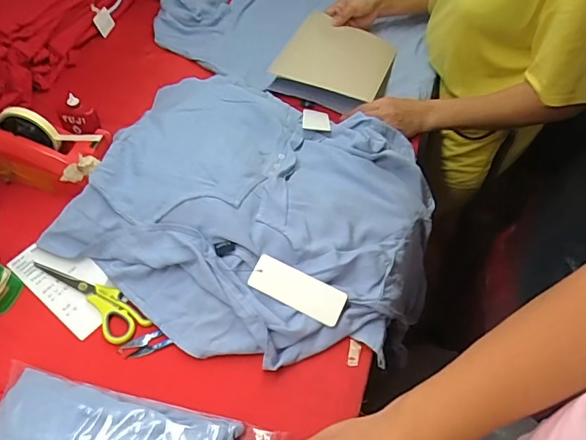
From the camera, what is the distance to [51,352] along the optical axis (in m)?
0.53

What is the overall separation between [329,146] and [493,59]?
0.34 meters

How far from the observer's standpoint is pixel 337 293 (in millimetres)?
570

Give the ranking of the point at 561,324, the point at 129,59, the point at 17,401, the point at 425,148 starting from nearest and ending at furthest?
1. the point at 561,324
2. the point at 17,401
3. the point at 129,59
4. the point at 425,148

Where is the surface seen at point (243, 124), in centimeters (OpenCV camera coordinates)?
(-7.8, -14.9, 69.5)

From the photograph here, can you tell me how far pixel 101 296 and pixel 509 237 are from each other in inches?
42.72

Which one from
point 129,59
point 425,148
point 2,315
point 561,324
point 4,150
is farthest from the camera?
point 425,148

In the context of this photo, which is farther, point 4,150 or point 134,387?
point 4,150

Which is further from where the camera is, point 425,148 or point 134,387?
point 425,148

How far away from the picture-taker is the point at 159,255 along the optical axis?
22.62 inches

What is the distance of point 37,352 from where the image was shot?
0.52 m

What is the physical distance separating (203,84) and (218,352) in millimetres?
435

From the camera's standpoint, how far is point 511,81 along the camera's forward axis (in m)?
0.84

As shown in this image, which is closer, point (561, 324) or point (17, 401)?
point (561, 324)

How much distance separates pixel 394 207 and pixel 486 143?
375 millimetres

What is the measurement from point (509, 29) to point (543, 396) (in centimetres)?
61.9

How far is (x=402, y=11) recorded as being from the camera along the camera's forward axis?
991 millimetres

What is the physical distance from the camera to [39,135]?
0.62m

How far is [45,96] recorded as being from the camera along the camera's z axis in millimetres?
804

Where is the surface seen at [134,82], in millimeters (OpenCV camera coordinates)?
(-315, -273, 866)

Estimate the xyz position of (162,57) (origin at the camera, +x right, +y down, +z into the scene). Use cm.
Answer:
(-26.3, -32.6, 88.4)

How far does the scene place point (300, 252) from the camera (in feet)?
1.93

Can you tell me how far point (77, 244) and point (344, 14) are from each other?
2.312ft
